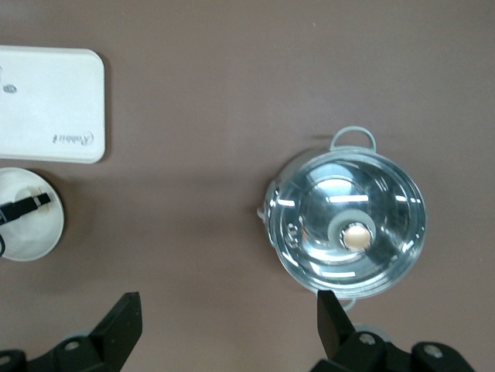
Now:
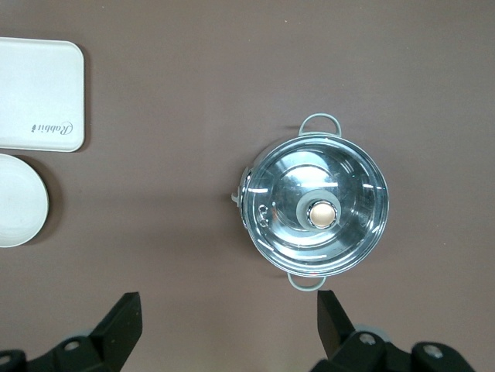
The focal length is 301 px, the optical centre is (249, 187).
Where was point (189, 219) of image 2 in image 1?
[211, 232]
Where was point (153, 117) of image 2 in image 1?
[174, 127]
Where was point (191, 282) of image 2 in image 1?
[213, 295]
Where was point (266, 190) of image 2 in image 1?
[292, 203]
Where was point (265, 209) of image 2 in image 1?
[295, 229]
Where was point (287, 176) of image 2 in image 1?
[315, 190]
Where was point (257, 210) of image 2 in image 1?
[285, 229]
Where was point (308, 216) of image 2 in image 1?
[342, 238]
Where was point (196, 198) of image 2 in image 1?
[218, 210]
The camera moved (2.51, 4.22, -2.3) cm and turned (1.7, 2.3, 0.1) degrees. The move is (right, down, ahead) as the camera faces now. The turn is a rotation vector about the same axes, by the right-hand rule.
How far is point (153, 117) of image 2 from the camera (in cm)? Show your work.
Match in image 1: (174, 127)
Lens distortion: small
With the camera's turn undone = (174, 127) rotated by (-1.7, -2.3, -0.1) degrees = (161, 136)
Shift in y = 136 - 117 = 19 px
Pixels from centre = 136 - 187 = -51 px
Depth = (focal length · move down - pixels from centre · move ahead) / shift = (301 · 4.22 - (-51) · (-2.3)) / 19 = (1270.22 - 117.3) / 19 = 1152.92 / 19 = 60.7 cm
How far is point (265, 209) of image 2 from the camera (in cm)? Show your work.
Match in image 1: (295, 229)
Lens distortion: small
With the camera's turn undone = (295, 229) rotated by (-1.7, -2.3, -0.1) degrees = (283, 238)
Shift in y = 238 - 209 = 29 px
Pixels from centre = 238 - 187 = 51 px
Depth = (focal length · move down - pixels from centre · move ahead) / shift = (301 · 4.22 - 51 · (-2.3)) / 29 = (1270.22 - (-117.3)) / 29 = 1387.52 / 29 = 47.8 cm
